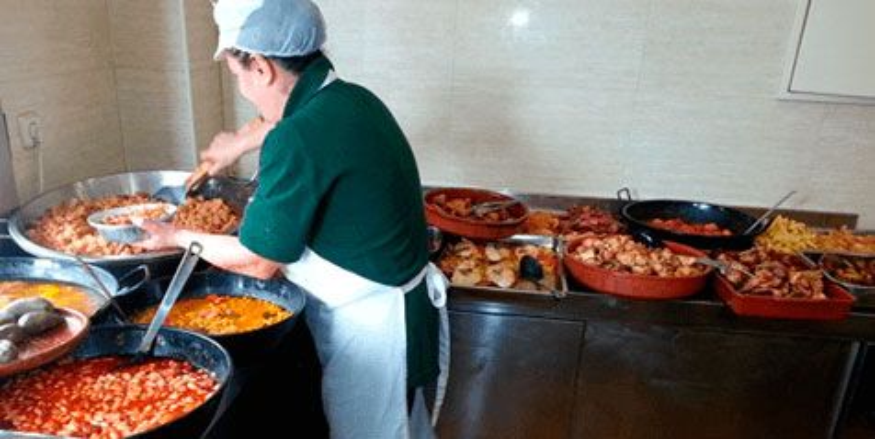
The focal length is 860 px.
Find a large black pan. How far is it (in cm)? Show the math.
Pixel: (230, 287)
Endpoints: (120, 296), (295, 320)
Span in the image = √((295 - 120)² + (320 - 296)²) = 177 px
Actual span ≈ 43.5 cm
Depth = focal length · actual span / span in the image = 860 · 43.5 / 177 = 211.4 cm
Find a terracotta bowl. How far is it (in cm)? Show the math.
Pixel: (636, 280)
Endpoints: (568, 272), (706, 283)
Span in the image = √((706 - 568)² + (283 - 272)²) = 138 px
Actual span ≈ 40.6 cm
Depth = focal length · actual span / span in the image = 860 · 40.6 / 138 = 253.0 cm
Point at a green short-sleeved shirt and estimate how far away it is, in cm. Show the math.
Pixel: (344, 197)
Endpoints: (293, 90), (432, 377)
Span in the image = √((432 - 293)² + (377 - 90)²) = 319 px
Actual span ≈ 73.1 cm
Depth = focal length · actual span / span in the image = 860 · 73.1 / 319 = 197.1 cm
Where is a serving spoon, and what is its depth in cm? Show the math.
Pixel: (166, 303)
Endpoints: (127, 366), (199, 243)
Span in the image = √((199 - 127)² + (366 - 243)²) = 143 px
Actual span ≈ 32.6 cm
Depth = focal length · actual span / span in the image = 860 · 32.6 / 143 = 196.1 cm
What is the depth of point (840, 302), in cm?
243.6
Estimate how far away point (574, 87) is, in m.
3.109
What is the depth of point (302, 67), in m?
1.994
